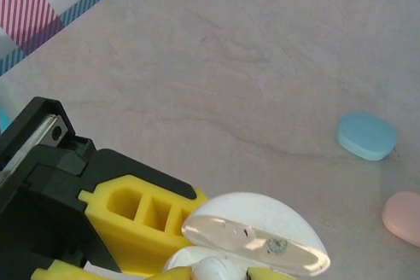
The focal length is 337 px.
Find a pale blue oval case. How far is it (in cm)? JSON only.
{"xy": [368, 135], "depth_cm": 34.4}
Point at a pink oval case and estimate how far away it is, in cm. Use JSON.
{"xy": [419, 219], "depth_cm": 29.7}
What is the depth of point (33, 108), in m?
0.127
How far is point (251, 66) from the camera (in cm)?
44.5
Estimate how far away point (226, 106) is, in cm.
42.2
